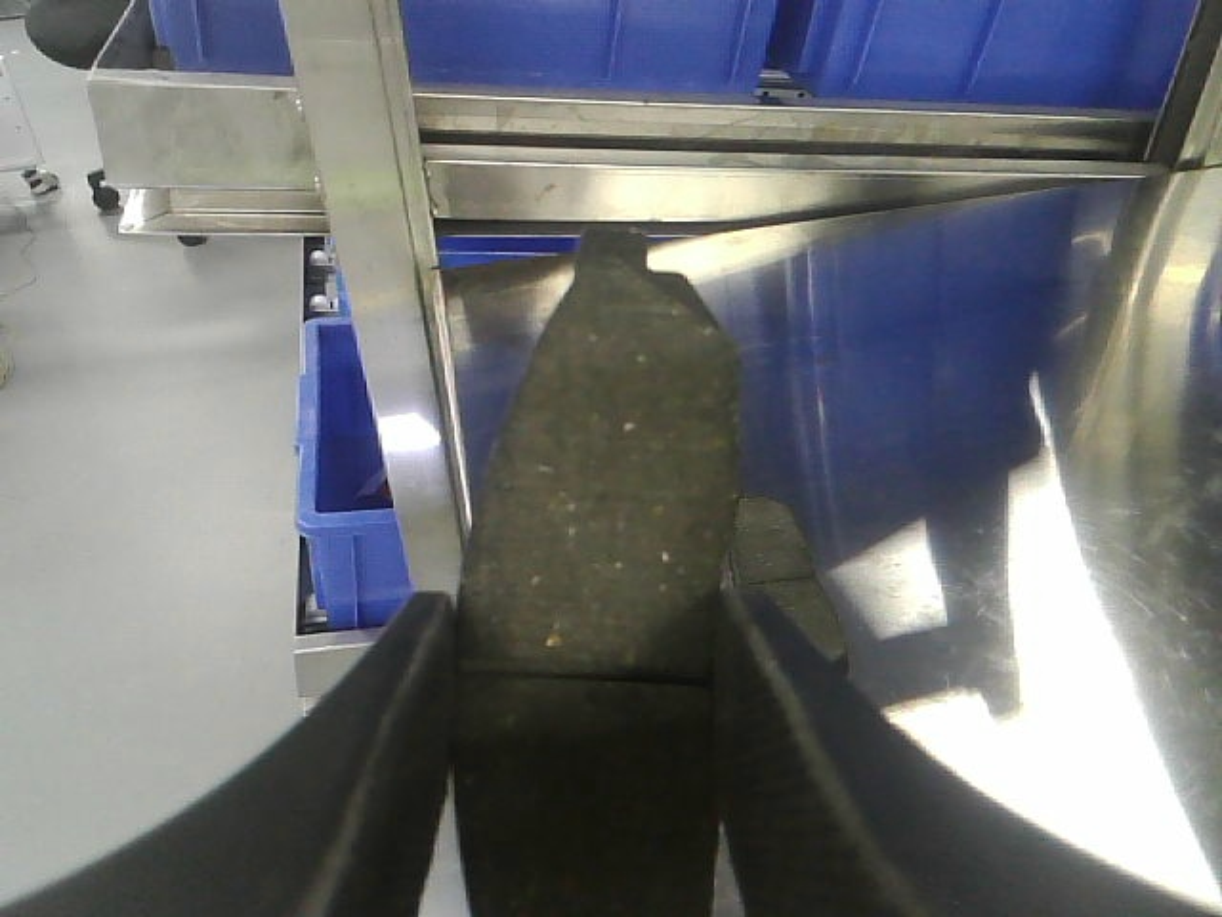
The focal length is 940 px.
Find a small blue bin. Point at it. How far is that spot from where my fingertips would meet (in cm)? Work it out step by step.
Where the fingertips would meet: pixel (591, 653), depth: about 12.0 cm
Small blue bin: pixel (1003, 52), depth: about 73.3 cm
Forward = object depth - fingertip depth = 73.3 - 12.0 = 61.3 cm
Right of the fingertips: about 31.9 cm
Down from the fingertips: about -31.2 cm
Distance = sqrt(forward^2 + right^2 + down^2) = sqrt(61.3^2 + 31.9^2 + (-31.2)^2) = 75.8 cm
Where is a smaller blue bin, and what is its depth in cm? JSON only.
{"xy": [346, 516], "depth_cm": 85.2}
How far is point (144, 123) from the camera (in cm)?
58.2
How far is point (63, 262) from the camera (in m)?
2.282
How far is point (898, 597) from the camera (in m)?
0.395
